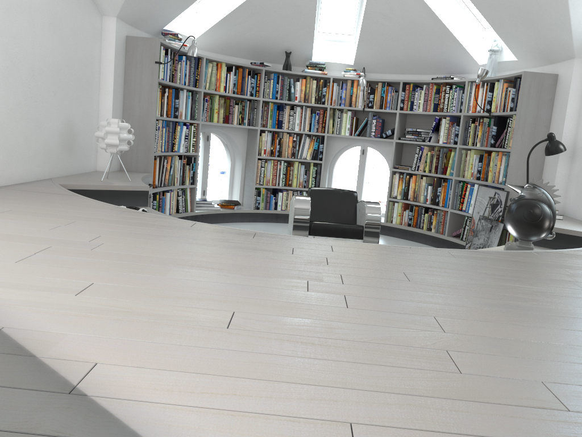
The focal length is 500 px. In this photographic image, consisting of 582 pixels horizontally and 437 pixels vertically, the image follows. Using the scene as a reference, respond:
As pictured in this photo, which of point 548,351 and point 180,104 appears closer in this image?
point 548,351

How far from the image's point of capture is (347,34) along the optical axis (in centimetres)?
685

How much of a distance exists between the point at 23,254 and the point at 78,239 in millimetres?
310

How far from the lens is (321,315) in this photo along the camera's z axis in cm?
151

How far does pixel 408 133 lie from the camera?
6.58 metres

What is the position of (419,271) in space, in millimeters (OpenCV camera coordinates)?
(546, 291, 2147)

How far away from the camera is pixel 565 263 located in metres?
2.59

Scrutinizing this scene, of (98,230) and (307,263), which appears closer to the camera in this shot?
(307,263)

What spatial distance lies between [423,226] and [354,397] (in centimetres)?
565

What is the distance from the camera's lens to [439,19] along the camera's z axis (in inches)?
224

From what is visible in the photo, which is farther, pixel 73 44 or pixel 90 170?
pixel 90 170

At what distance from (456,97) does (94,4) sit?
4.08 meters

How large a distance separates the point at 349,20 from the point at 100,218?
60.1 feet

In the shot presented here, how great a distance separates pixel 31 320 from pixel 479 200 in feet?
16.7

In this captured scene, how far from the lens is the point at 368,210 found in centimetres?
470

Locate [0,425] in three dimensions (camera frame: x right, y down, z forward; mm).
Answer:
(-486, 372, 842)

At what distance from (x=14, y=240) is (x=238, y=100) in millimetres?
4960

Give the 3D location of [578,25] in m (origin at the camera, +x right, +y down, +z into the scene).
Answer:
(2.43, -1.50, 4.27)

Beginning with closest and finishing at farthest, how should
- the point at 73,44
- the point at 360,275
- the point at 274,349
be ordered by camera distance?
the point at 274,349, the point at 360,275, the point at 73,44

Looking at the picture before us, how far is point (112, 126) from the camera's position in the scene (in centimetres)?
422

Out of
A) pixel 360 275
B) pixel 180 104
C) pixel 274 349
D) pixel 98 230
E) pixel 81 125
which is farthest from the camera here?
pixel 180 104

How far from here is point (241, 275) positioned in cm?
184

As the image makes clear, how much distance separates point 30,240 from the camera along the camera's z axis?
2059 millimetres
